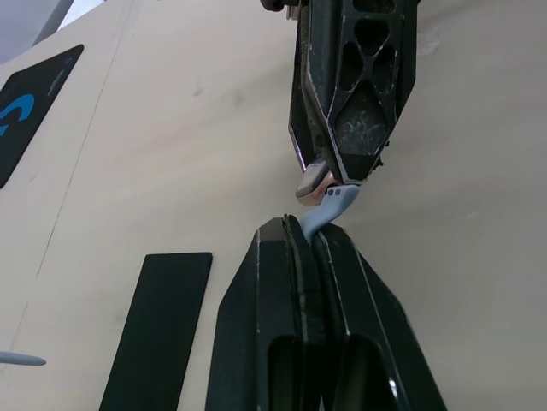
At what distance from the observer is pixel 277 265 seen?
0.067 metres

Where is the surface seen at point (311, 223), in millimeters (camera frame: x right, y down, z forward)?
(10, 4, 82)

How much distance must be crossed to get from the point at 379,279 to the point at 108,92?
0.394m

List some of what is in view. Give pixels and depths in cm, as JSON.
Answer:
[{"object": "strap", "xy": [326, 211], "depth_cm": 8.3}]

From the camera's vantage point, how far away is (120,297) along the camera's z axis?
0.706ft

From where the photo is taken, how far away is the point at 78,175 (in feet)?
1.031

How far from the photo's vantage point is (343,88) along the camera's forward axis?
0.082 m

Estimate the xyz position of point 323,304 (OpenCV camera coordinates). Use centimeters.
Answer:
(1.0, 1.8, 6.3)

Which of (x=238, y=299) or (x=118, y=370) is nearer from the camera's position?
(x=238, y=299)

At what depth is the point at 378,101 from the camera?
82 mm

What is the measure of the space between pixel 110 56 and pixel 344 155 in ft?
1.455

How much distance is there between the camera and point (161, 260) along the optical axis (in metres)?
0.213

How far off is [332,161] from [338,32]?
32 millimetres

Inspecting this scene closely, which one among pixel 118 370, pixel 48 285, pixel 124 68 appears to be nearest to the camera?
pixel 118 370

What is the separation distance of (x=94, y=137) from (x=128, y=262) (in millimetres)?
173

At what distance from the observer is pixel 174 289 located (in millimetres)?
197

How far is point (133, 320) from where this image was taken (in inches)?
7.87
